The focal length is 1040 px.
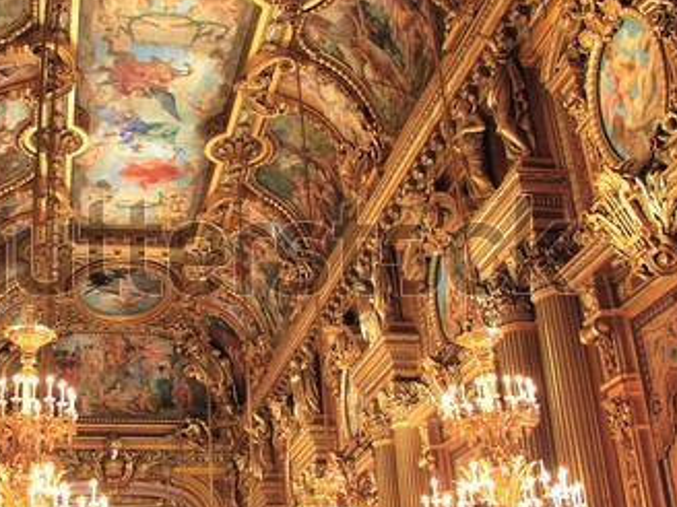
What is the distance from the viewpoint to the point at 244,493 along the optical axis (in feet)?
78.0

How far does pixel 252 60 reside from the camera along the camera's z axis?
14142mm

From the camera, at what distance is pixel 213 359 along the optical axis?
77.3ft

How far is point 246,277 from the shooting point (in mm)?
20559

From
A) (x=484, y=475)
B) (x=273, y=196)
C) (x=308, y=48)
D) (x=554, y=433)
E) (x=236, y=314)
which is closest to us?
(x=484, y=475)

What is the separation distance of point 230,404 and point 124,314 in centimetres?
348

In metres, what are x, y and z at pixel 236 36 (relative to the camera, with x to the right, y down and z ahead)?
(-1.38, -2.94, 14.04)

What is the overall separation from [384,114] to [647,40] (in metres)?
5.66

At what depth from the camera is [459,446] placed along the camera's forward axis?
12.2m

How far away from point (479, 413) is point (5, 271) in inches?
528

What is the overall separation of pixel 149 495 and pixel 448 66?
16248 millimetres

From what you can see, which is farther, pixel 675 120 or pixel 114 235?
pixel 114 235

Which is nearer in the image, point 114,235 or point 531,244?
point 531,244

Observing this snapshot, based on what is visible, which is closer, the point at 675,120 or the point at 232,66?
the point at 675,120

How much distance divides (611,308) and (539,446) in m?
1.41

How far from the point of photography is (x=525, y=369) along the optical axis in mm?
9877

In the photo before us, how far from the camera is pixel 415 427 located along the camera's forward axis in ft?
43.7

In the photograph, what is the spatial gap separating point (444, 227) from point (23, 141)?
6.88 meters

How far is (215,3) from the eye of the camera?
13.3 m

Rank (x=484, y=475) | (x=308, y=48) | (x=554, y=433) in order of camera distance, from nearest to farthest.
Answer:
(x=484, y=475) < (x=554, y=433) < (x=308, y=48)

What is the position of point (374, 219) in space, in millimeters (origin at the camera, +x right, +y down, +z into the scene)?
(484, -464, 14404)

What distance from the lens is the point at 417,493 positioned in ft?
43.3

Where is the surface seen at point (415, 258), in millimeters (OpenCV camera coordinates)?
(955, 66, 13205)
